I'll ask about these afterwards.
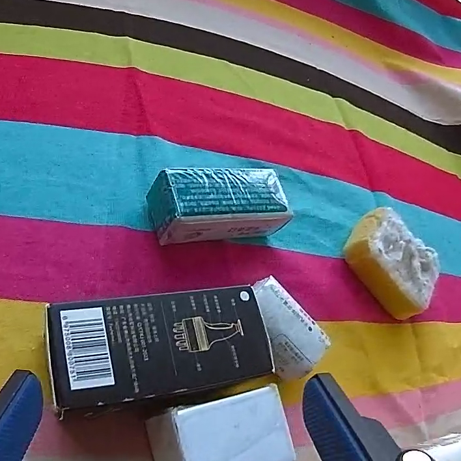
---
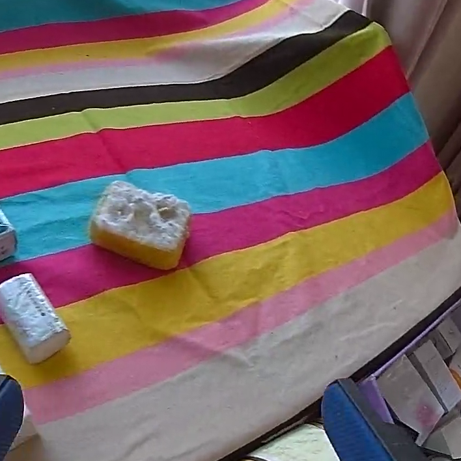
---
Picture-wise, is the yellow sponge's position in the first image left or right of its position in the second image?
Right.

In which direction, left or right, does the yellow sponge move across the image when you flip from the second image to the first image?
Right.

